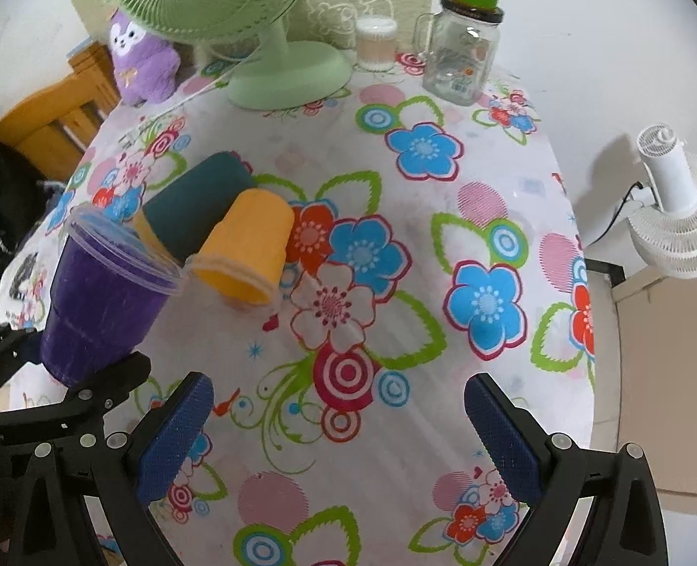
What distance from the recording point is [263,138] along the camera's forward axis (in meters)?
0.309

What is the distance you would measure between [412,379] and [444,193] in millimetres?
174

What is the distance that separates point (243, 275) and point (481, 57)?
337mm

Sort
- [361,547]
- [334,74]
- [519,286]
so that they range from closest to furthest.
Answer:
[361,547]
[519,286]
[334,74]

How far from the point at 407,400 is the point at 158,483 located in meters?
0.186

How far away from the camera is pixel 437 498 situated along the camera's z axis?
186 mm

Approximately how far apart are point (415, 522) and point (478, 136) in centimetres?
39.1

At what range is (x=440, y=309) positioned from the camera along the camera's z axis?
0.237 m

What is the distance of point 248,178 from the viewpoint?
0.789 feet

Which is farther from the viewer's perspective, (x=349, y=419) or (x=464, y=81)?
(x=464, y=81)

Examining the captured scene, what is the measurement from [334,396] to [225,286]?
0.124 m

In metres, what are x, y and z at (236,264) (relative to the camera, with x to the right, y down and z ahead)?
(-0.069, -0.011, 0.179)

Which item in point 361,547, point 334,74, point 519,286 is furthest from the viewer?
point 334,74

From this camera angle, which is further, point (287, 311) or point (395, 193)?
point (395, 193)

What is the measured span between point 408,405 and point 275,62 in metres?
0.421

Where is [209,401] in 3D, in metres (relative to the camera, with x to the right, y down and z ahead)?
(-0.054, 0.046, 0.104)

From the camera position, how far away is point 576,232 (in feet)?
0.862

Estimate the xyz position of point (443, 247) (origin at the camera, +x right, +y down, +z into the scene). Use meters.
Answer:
(0.083, -0.031, 0.256)

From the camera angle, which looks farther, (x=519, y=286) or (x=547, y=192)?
(x=547, y=192)

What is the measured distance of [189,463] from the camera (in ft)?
0.646

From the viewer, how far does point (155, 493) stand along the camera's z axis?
0.058m

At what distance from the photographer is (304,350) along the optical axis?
0.752 ft

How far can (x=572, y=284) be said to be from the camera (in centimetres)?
24.2
